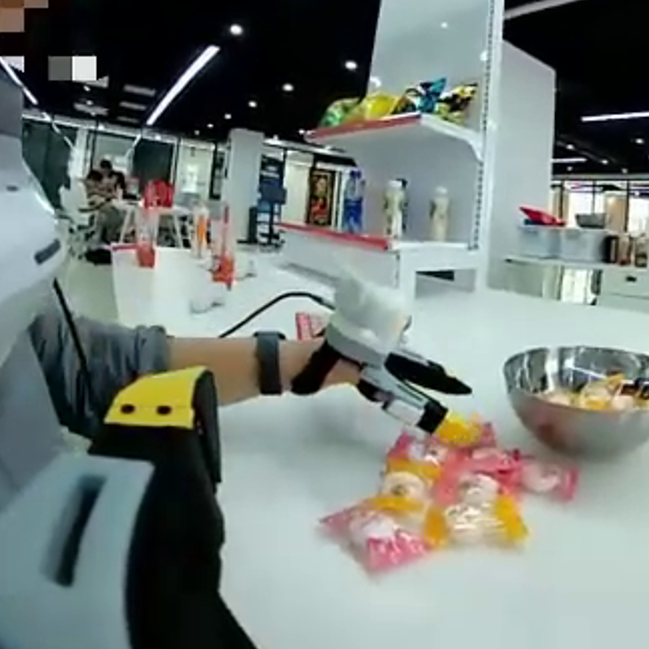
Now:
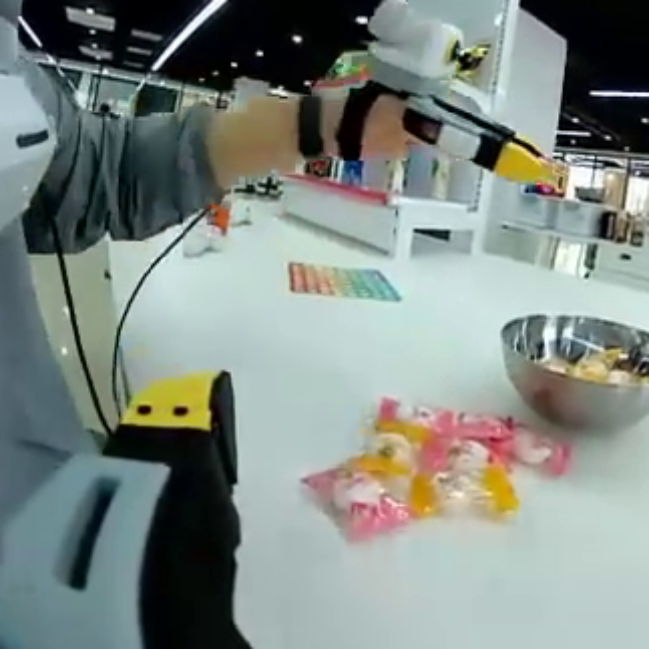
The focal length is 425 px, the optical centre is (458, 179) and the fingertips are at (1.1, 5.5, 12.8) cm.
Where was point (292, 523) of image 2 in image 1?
[311, 561]
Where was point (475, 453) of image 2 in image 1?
[484, 485]
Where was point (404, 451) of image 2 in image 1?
[416, 488]
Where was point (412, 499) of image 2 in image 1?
[426, 532]
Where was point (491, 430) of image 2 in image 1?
[499, 463]
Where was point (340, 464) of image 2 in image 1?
[356, 504]
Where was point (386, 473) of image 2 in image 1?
[400, 510]
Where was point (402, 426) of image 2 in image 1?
[413, 466]
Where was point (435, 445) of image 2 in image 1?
[445, 480]
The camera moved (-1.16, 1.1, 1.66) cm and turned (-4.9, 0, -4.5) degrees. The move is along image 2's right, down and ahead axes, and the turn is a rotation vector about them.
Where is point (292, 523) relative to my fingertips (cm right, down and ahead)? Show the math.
Match in image 1: (311, 561)
Lens distortion: too large to triangulate
Depth ≈ 19.1 cm
Right of the camera ≈ -10.8 cm
Down from the camera ≈ 22.4 cm
From the fingertips = (right, down, depth) - fingertips = (-10.8, 22.4, 19.1) - (1.1, 5.5, 12.8) = (-11.9, 16.9, 6.3) cm
Would the fingertips close on that exact spot? no
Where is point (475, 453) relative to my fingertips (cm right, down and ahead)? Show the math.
Match in image 1: (484, 485)
Lens distortion: too large to triangulate
Depth ≈ 29.2 cm
Right of the camera ≈ 1.4 cm
Down from the camera ≈ 22.2 cm
From the fingertips = (right, down, depth) - fingertips = (1.4, 22.2, 29.2) - (1.1, 5.5, 12.8) = (0.3, 16.7, 16.4) cm
Would the fingertips close on that exact spot? no
